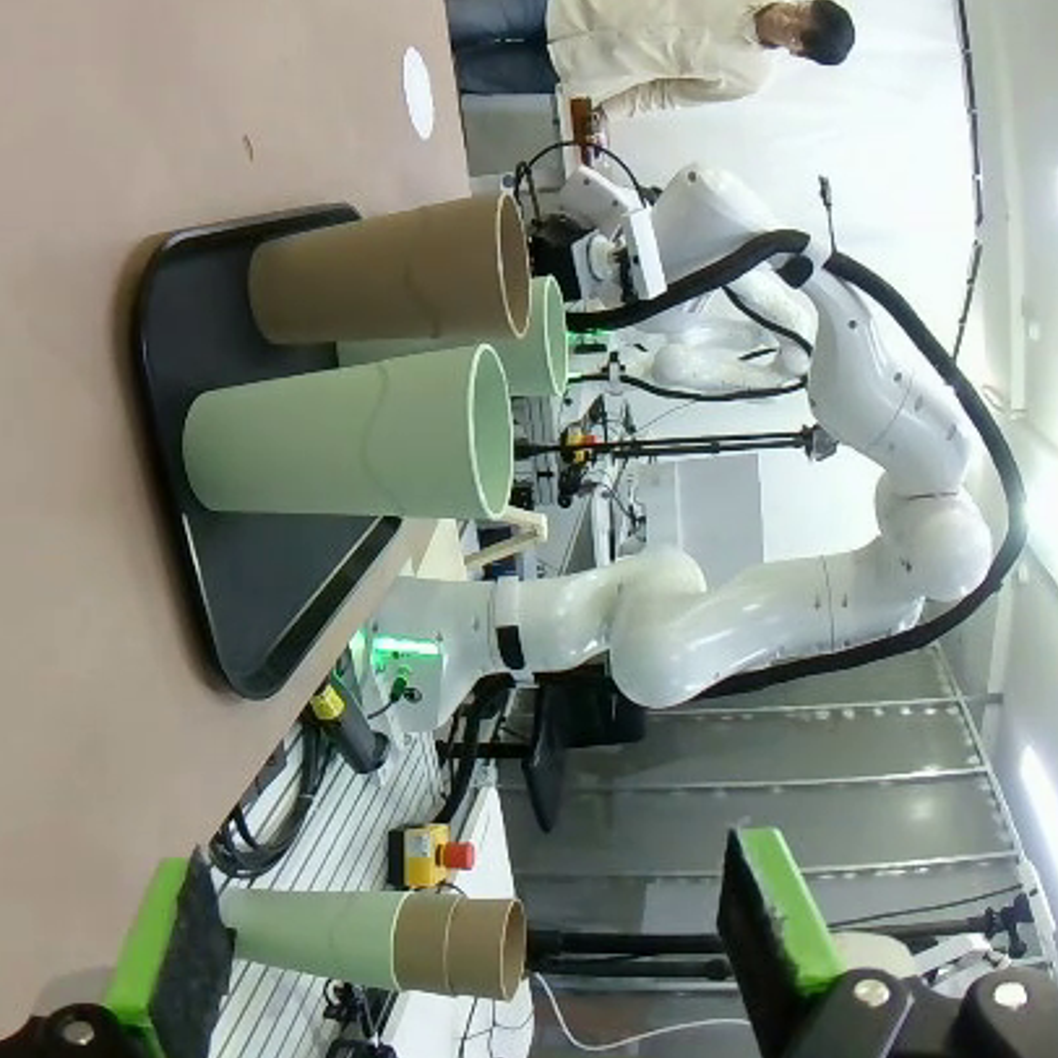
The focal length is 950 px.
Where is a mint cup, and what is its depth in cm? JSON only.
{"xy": [407, 433], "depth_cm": 41.6}
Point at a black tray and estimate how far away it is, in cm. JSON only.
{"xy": [269, 577], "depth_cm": 59.6}
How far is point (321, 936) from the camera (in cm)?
70.8
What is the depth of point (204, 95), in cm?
50.5
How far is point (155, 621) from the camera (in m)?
0.447
